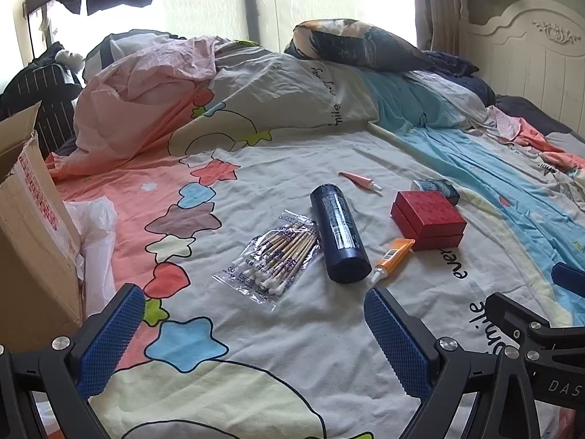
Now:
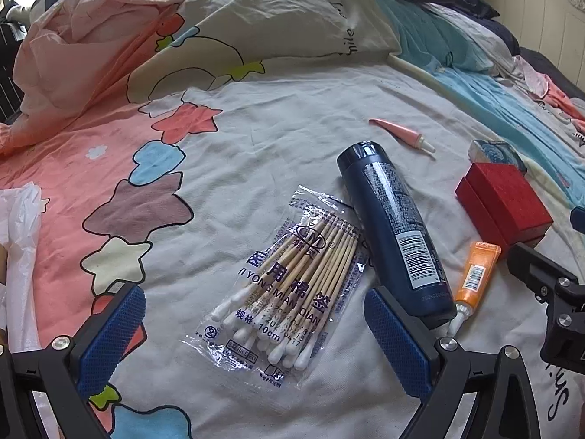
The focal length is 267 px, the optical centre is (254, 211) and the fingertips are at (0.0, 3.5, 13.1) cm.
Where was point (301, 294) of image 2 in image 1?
[281, 257]
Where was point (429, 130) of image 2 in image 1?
[383, 178]
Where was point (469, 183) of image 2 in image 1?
[396, 205]
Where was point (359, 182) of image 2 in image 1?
[319, 206]
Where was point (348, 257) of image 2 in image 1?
[310, 244]
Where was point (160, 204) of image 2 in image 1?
[201, 218]
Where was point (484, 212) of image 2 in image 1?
[404, 221]
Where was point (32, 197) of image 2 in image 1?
[109, 205]
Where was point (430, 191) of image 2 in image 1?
[370, 213]
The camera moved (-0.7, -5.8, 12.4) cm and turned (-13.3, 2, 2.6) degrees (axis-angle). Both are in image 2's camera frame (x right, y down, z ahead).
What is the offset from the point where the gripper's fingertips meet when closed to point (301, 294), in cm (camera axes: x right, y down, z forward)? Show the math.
In image 1: (281, 257)
Lens distortion: small
Without the rotation = (281, 257) rotated by (13.3, -2, -2.6) degrees = (272, 193)
Shift in y = 193 - 294 = -101 px
Pixels from centre = 193 - 211 = -18 px
Depth = (focal length * move down - pixels from centre * move ahead) / shift = (267 * (-5.8) - (-18) * 12.4) / (-101) = (-1548.6 - (-223.2)) / (-101) = -1325.4 / (-101) = 13.1 cm
Right of the camera ~ 2.4 cm
Down from the camera ~ 4.3 cm
From the fingertips = (right, down, depth) - fingertips = (2.4, 4.3, 13.1) - (0.0, 3.5, 13.1) = (2.4, 0.8, 0.0) cm
Is that point where the fingertips would close? maybe
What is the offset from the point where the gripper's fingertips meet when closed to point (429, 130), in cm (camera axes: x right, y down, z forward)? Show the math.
In image 1: (383, 178)
Lens distortion: too large to triangulate
Depth ~ 23.1 cm
Right of the camera ~ 18.7 cm
Down from the camera ~ -8.6 cm
From the fingertips = (right, down, depth) - fingertips = (18.7, -8.6, 23.1) - (0.0, 3.5, 13.1) = (18.7, -12.1, 10.0) cm
Is that point where the fingertips would close? no
